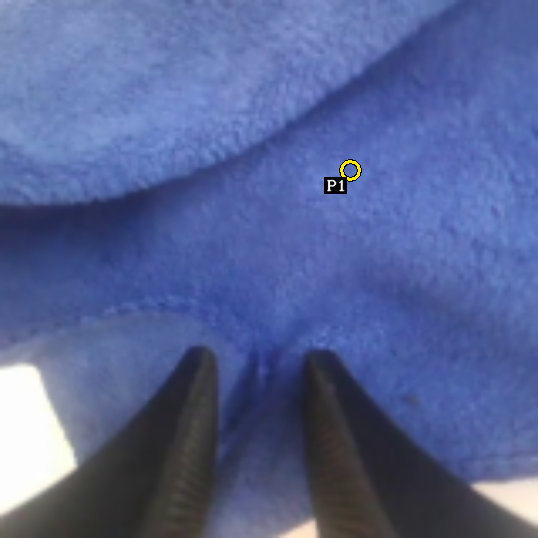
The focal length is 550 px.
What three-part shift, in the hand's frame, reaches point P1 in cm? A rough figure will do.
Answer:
right by 2 centimeters, up by 5 centimeters, forward by 1 centimeter
